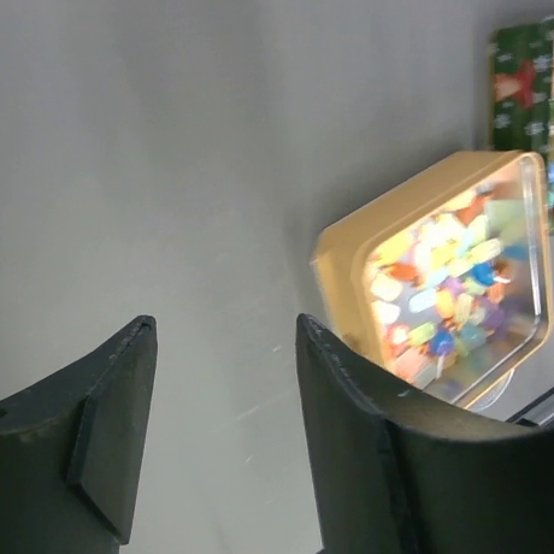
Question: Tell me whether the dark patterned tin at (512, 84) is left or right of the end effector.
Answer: right

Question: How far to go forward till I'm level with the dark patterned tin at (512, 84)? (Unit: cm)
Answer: 27.1

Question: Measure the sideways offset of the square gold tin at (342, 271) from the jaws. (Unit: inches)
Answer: 3.2 to the right

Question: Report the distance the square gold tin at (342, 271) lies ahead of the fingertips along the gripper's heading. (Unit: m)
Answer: 0.126

